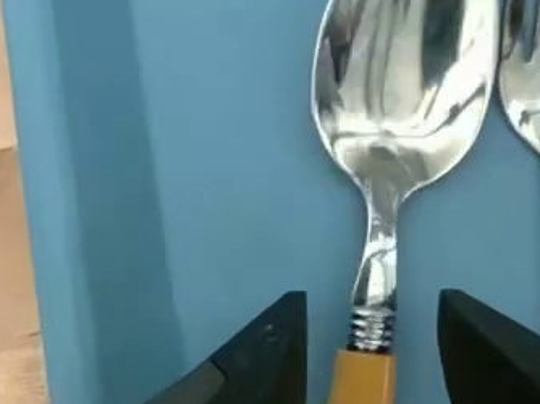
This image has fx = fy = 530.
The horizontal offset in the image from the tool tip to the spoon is 0.8 cm right.
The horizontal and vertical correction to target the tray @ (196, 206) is 4.0 cm left and 1.8 cm up.
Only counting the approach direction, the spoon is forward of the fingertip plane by 2.5 cm.
